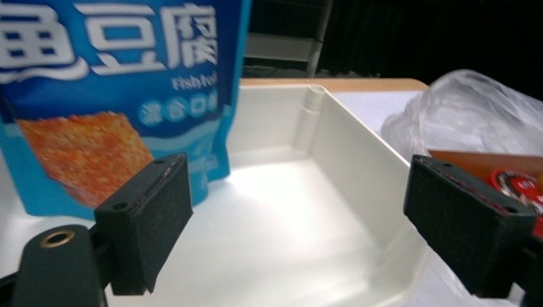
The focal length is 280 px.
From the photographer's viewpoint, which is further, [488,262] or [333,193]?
[333,193]

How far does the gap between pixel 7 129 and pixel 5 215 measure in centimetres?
7.8

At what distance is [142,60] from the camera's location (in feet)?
0.532

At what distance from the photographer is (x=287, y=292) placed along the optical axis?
203mm

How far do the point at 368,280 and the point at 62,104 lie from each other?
23.8 centimetres

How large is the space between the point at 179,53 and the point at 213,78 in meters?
0.028

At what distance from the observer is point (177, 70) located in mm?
175

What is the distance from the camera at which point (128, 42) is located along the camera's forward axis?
15.6 centimetres

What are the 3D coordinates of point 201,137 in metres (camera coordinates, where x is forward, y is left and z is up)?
(0.207, 0.052, 0.012)

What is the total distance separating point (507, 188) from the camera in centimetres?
22.5

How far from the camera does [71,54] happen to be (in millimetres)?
143

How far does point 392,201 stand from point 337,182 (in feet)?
0.231

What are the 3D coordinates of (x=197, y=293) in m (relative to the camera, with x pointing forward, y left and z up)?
(0.191, 0.051, -0.096)

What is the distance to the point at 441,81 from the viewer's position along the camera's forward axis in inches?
11.55

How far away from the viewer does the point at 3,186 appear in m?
0.203

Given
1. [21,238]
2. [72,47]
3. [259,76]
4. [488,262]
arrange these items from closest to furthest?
[488,262], [72,47], [21,238], [259,76]

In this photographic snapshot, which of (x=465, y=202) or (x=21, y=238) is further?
(x=21, y=238)
